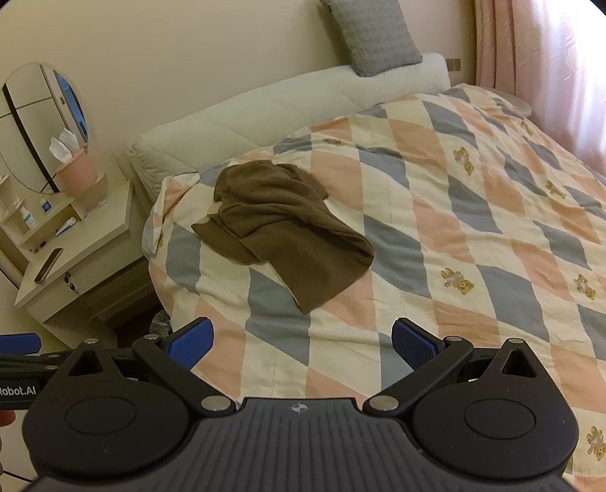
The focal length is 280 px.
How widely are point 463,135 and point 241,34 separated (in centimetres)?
85.6

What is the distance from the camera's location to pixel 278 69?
0.947m

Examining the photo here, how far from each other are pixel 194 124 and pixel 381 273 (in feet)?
2.498

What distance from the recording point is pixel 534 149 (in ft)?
2.366

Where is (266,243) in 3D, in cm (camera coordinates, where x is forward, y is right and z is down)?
(51.8, -7.1, -3.1)

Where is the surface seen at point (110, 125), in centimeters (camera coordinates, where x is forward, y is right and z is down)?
(77.4, -71.1, -48.9)

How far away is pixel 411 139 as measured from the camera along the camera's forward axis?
0.694 metres

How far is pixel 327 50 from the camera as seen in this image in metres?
0.969

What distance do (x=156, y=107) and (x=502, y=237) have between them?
1159mm

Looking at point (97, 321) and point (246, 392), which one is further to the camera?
point (97, 321)

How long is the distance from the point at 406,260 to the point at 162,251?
58.6cm

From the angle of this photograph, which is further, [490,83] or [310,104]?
[490,83]

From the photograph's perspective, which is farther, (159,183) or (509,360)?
(159,183)

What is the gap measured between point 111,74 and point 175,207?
24.08 inches

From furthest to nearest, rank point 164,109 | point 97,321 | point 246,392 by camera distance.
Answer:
point 97,321, point 164,109, point 246,392

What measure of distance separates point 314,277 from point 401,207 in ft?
0.891

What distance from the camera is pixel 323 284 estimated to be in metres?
0.510

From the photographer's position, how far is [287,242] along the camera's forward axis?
515 mm

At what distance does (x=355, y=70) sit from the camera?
0.963 metres

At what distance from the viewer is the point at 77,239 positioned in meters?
0.748

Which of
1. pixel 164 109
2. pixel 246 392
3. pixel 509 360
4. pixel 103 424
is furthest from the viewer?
pixel 164 109

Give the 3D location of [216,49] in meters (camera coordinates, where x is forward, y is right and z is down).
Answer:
(0.797, -0.327, -0.773)

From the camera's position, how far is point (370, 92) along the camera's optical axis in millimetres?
982
